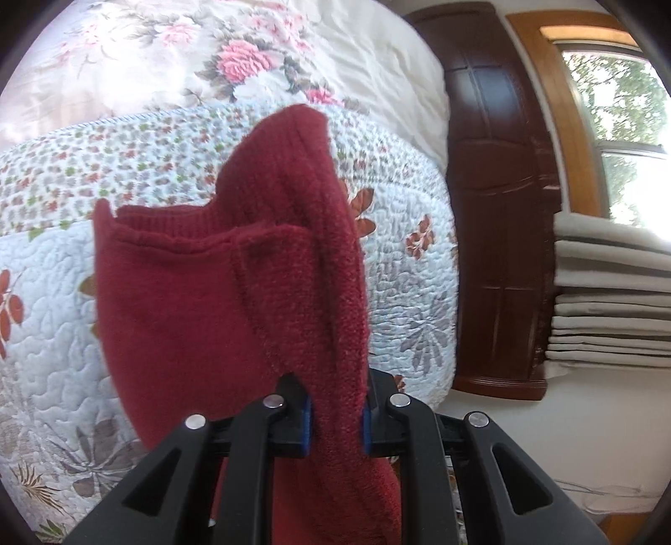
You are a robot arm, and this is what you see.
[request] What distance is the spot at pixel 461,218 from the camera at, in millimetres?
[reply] 846 mm
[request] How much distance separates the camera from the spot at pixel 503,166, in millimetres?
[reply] 710 mm
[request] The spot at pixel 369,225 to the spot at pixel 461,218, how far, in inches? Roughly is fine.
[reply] 26 in
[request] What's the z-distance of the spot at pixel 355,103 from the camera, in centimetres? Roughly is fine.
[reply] 50 cm
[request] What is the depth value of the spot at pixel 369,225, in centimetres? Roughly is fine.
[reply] 35 cm
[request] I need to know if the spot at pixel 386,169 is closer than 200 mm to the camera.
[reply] no
